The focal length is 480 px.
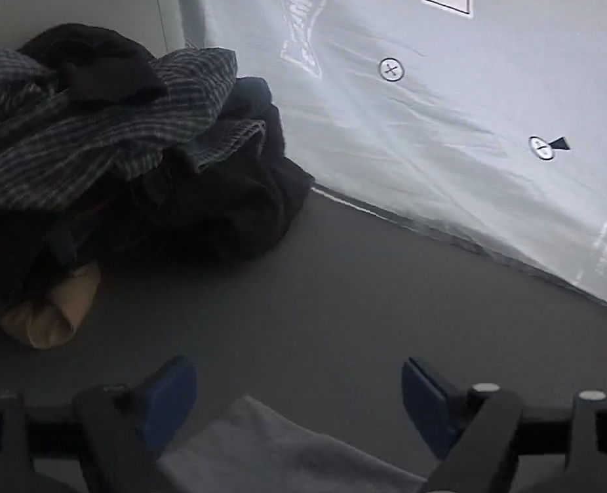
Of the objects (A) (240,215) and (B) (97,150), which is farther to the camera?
(A) (240,215)

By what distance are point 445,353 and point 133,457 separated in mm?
382

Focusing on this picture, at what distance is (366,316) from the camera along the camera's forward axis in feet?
1.509

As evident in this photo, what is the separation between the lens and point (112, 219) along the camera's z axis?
17.54 inches

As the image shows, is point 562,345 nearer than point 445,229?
Yes

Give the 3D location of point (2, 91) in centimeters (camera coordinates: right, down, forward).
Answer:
(-28.5, -14.7, 38.4)

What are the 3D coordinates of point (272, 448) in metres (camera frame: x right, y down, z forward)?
(-0.022, 0.146, 0.331)

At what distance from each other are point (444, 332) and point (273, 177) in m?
0.263

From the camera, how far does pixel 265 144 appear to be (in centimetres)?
60.1

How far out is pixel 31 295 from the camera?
1.375 feet

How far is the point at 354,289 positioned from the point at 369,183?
17.5 cm

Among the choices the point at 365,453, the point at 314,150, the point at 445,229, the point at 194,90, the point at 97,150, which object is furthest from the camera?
the point at 314,150

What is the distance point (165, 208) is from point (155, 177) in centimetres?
3.3

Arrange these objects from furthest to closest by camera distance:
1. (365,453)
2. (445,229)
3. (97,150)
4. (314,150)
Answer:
(314,150) > (445,229) > (97,150) > (365,453)

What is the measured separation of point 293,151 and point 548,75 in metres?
0.377

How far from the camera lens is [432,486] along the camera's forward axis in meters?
0.060

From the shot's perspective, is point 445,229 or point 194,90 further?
point 445,229

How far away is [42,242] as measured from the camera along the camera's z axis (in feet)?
1.200

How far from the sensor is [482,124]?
1.514ft

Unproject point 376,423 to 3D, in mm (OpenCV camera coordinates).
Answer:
(55, 133, 350)

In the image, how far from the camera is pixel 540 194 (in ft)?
1.488

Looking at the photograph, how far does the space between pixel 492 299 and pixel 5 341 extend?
499mm

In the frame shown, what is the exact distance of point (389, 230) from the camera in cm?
59.9
